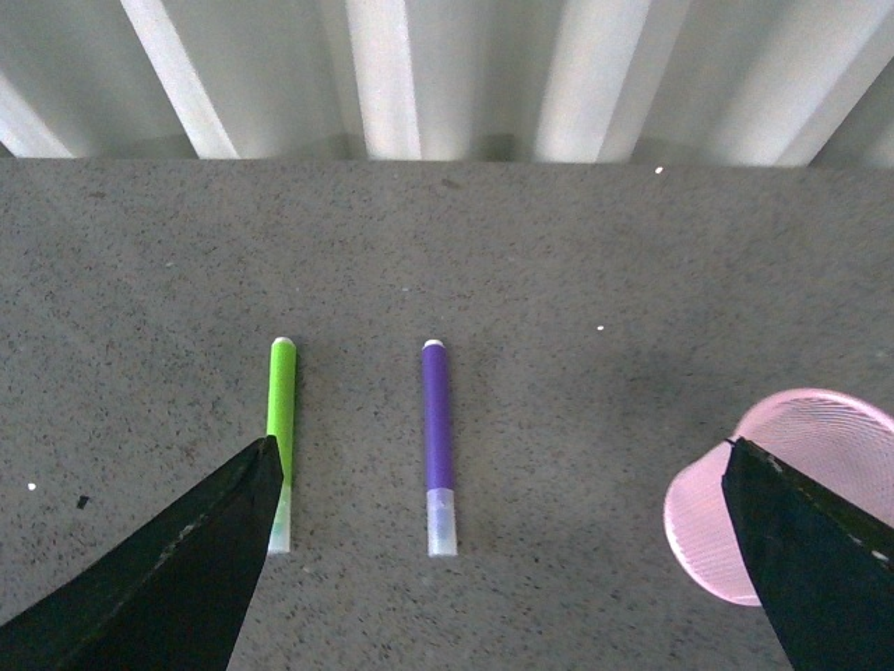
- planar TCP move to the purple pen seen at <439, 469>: left: 0.01 m, down: 0.15 m
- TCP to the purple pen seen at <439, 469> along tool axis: 0.16 m
